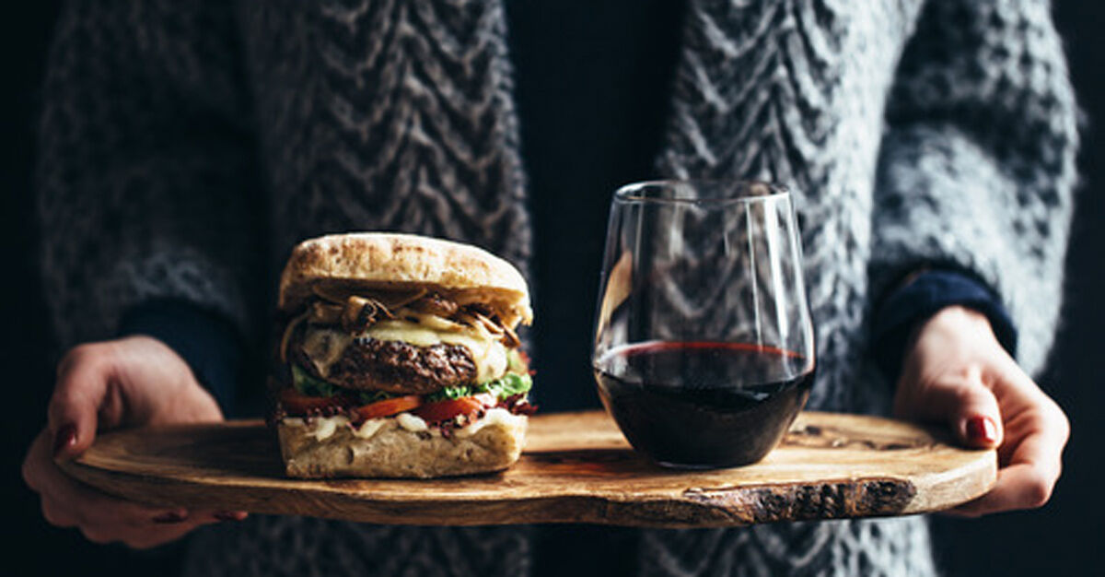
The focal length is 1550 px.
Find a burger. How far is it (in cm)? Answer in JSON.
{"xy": [400, 359], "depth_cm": 64.1}
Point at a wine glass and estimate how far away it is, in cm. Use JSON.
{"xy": [703, 320], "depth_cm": 63.0}
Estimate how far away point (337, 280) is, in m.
0.65
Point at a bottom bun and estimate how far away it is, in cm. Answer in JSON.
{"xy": [398, 447], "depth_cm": 64.1}
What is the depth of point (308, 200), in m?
0.80
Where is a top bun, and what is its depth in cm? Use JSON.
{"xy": [403, 270], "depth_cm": 63.3}
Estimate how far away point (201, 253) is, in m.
0.85
